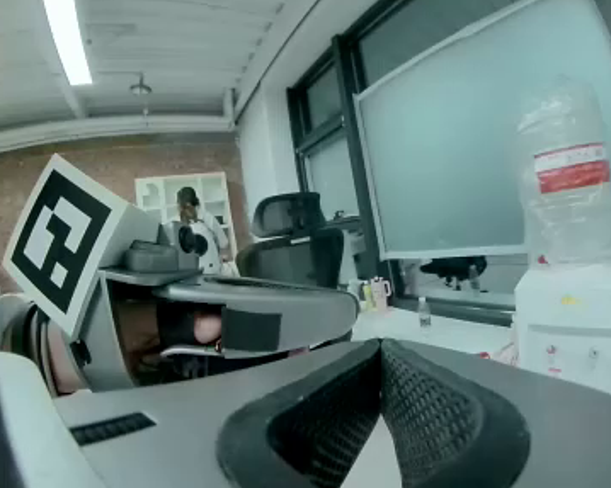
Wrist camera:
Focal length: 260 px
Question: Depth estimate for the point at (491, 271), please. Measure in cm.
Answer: About 116.5 cm

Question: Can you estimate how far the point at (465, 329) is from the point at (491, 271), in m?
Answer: About 0.355 m

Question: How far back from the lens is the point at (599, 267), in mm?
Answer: About 355 mm

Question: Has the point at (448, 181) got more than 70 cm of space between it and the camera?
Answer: Yes

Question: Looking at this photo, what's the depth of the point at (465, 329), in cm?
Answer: About 116.4 cm

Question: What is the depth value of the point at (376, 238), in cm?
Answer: About 179.7 cm

